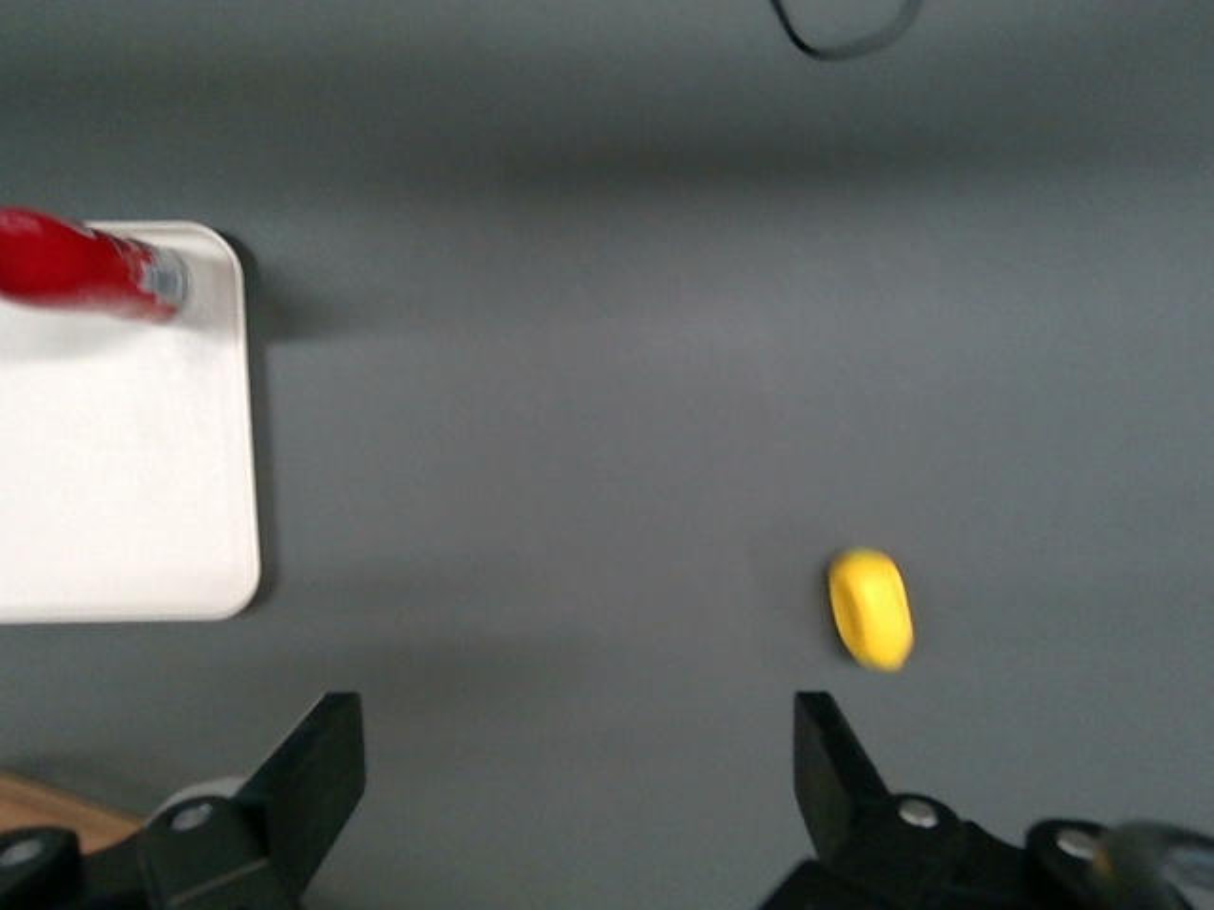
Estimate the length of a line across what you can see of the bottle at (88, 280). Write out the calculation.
True size ~ 4.3 cm
Opposite edges: (83, 310), (99, 230)
Size in the image = sqrt((99 - 83)**2 + (310 - 230)**2) = 82 px
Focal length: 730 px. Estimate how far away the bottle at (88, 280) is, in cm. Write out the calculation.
Depth = focal length * true size / size in the image = 730 * 4.3 / 82 = 38.3 cm
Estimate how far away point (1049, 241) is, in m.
0.517
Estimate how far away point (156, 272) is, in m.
0.436
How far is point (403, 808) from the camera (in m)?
0.531
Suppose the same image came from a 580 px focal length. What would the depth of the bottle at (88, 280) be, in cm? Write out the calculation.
Depth = focal length * true size / size in the image = 580 * 4.3 / 82 = 30.4 cm
